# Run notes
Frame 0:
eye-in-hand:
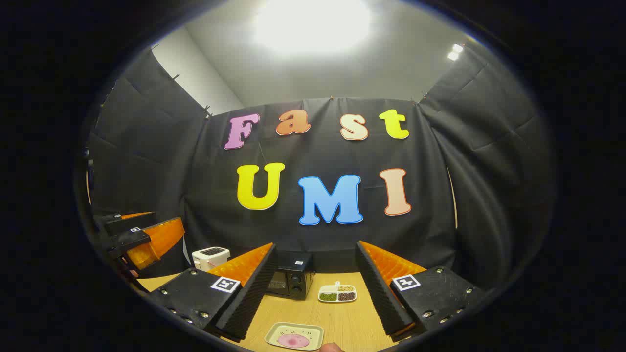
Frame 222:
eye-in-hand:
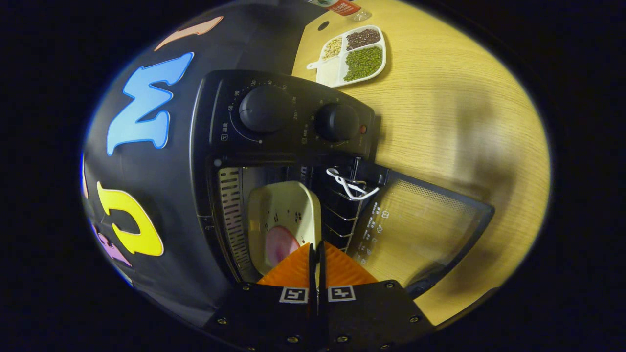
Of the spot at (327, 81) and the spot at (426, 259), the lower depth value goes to the spot at (426, 259).
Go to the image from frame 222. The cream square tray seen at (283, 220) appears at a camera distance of 6.7 inches.
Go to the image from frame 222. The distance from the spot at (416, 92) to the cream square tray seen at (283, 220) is 9.0 inches.
